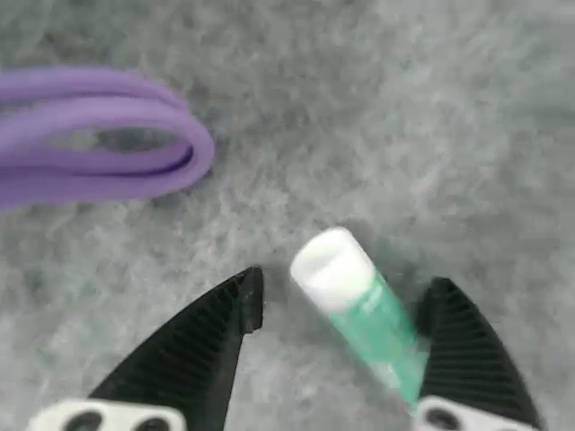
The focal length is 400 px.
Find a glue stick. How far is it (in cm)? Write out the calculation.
Pixel: (359, 301)
Opposite edges: (344, 338), (397, 298)
Size in pixels = √((397 − 344)² + (338 − 298)²) = 66 px
Physical size ≈ 1.9 cm
Depth = focal length × physical size ÷ size in pixels = 400 × 1.9 ÷ 66 = 11.5 cm
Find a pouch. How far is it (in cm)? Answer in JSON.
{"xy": [108, 186], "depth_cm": 10.0}
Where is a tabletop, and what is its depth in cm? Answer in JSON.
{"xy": [467, 118], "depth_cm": 11.0}
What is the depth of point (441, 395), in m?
0.08
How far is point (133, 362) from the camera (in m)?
0.09
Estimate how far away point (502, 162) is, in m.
0.12
